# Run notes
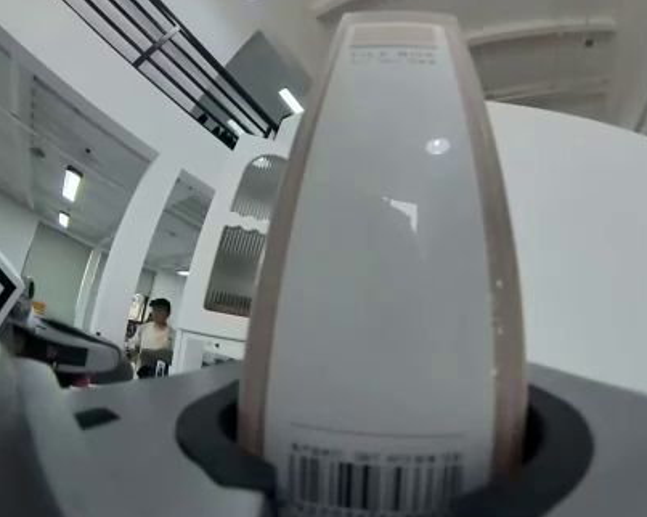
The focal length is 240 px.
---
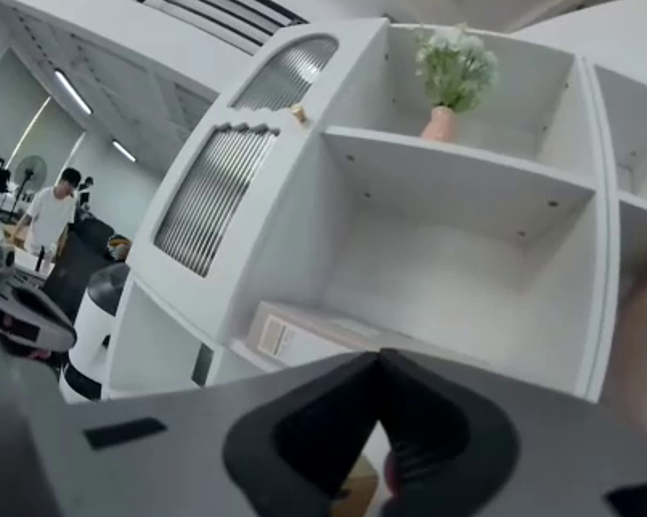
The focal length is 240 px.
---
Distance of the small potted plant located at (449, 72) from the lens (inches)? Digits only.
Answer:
12
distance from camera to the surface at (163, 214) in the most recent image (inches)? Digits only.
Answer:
16
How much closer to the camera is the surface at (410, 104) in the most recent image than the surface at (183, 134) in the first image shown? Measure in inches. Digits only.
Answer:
50
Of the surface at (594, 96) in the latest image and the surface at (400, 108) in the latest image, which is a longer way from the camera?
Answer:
surface at (400, 108) in the latest image
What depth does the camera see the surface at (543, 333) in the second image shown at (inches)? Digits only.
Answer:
10
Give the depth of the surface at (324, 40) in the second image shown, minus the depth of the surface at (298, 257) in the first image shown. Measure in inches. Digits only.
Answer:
13
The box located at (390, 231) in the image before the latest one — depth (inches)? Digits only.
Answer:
3
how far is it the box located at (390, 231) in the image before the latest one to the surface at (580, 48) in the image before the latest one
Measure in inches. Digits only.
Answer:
202
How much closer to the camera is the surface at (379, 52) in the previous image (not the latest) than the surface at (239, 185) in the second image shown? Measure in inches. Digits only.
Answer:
11
